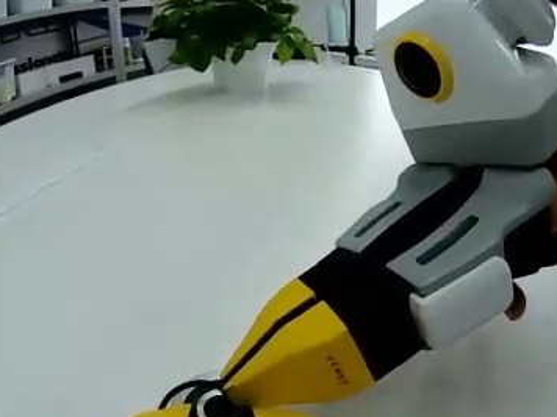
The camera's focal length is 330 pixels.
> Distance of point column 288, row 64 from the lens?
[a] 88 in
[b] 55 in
b
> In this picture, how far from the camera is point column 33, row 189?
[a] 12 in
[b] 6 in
a
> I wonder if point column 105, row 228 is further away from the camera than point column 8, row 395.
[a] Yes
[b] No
a
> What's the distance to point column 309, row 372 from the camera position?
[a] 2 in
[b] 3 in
b
